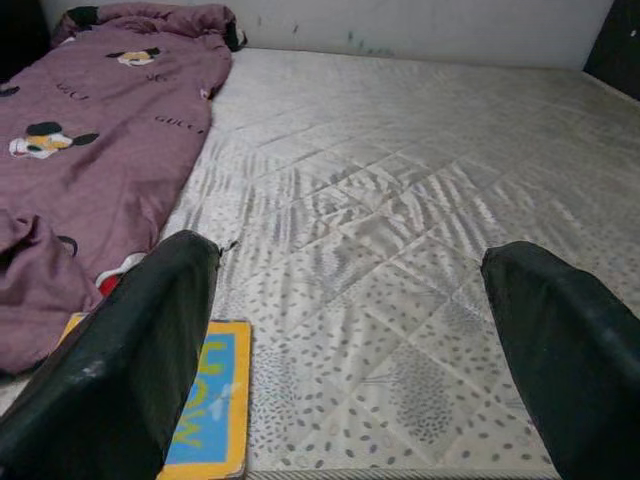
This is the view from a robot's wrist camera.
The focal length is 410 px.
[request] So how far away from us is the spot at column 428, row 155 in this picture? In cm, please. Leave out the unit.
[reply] 81.8
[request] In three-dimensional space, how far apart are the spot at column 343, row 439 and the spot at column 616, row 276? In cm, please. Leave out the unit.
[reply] 46.1
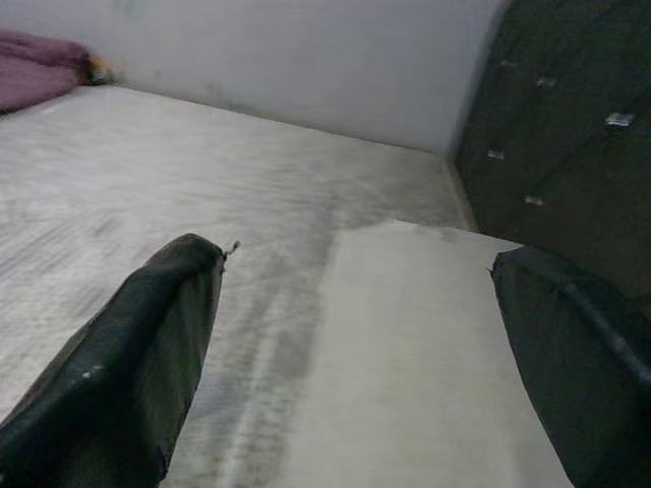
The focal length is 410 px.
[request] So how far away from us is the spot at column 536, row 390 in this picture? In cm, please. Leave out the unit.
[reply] 8.4
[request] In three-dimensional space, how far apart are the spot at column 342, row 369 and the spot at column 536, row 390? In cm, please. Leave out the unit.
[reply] 35.8
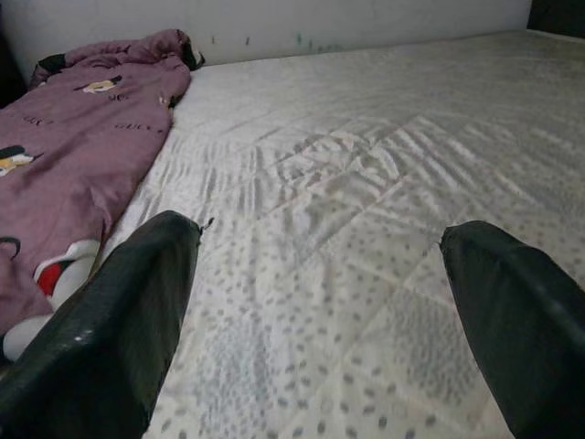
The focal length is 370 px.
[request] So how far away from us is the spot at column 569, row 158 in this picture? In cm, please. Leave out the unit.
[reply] 52.1
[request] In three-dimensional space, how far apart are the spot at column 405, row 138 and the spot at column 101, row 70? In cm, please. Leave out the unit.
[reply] 98.8
